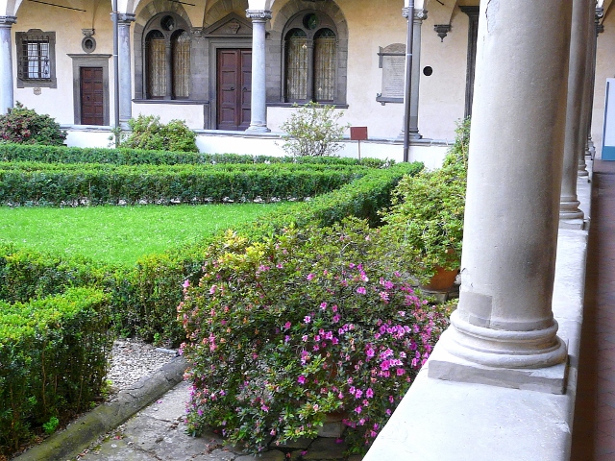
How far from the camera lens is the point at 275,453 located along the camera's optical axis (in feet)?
12.4

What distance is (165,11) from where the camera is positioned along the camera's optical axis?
20281 mm

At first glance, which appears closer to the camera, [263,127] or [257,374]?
[257,374]

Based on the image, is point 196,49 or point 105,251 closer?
point 105,251

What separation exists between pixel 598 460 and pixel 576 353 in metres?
0.40

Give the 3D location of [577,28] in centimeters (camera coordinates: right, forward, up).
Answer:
(176, 498, 132)

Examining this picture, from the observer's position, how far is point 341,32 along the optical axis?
1872 cm

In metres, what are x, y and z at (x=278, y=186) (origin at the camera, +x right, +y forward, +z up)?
(-0.44, 11.47, 0.66)

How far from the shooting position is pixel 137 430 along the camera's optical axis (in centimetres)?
407

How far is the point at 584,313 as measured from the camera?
4.57 m

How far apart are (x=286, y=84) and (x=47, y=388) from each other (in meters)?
16.2

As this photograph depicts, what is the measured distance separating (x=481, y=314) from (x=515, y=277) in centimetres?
17

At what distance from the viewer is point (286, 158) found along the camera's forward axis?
556 inches

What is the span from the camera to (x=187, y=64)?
20438mm

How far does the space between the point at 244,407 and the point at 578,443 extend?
162cm

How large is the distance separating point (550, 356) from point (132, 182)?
9236 millimetres

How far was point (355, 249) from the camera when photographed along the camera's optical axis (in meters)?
4.20

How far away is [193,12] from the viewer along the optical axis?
20.0 metres

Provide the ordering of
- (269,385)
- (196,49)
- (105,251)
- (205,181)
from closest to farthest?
(269,385) < (105,251) < (205,181) < (196,49)

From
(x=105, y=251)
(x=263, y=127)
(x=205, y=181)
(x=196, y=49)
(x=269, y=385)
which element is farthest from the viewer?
(x=196, y=49)

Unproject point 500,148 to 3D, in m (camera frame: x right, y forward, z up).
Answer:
(0.64, 2.52, 0.27)

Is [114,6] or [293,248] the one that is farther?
[114,6]

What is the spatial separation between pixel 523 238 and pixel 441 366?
518 mm
